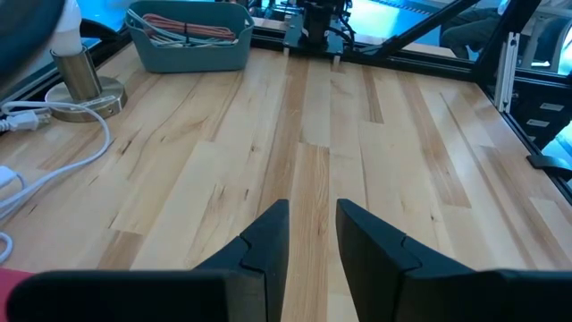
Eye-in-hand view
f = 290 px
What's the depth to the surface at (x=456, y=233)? 35.3 cm
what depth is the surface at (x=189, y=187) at 36.6 cm
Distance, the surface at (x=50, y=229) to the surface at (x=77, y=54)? 23.8 cm
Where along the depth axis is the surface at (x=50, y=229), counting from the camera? 29.9 cm
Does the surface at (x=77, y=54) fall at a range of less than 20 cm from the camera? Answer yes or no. No
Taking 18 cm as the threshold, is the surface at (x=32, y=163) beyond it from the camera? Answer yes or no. Yes
